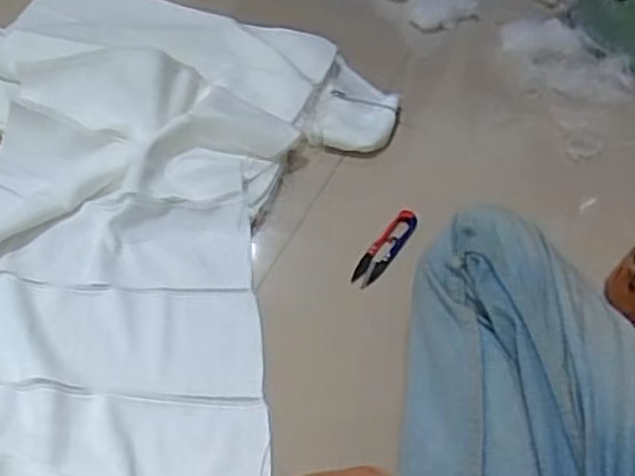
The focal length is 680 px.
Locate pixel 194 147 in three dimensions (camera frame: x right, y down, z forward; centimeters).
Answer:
(-13.1, -9.5, 70.7)

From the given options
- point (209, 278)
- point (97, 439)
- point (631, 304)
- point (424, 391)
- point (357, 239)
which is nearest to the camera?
point (97, 439)

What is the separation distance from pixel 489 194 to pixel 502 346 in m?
0.370

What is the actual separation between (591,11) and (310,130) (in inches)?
24.38

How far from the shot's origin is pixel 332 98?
2.850 feet

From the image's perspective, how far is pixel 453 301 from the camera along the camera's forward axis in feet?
1.920

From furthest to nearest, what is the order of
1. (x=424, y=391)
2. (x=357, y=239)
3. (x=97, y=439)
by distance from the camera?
(x=357, y=239), (x=424, y=391), (x=97, y=439)

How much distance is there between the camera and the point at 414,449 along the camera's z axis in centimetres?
55.6

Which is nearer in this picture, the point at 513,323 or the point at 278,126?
the point at 513,323

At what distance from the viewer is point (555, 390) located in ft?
1.731

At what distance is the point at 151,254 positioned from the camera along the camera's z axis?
25.61 inches

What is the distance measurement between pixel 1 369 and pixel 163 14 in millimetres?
572

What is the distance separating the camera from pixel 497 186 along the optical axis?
2.933 feet

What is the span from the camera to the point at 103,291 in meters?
0.605

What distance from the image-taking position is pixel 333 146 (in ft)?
2.661

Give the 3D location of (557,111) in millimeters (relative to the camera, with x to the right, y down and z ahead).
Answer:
(325, -176, 1007)

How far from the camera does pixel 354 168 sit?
0.826 m

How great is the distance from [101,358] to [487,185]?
1.752ft

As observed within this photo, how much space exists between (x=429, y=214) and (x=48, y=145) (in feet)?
1.501

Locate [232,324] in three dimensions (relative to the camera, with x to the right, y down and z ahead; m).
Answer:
(-0.079, 0.079, 0.622)

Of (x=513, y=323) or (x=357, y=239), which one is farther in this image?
(x=357, y=239)

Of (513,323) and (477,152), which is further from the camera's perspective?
(477,152)

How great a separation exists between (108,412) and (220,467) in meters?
0.099
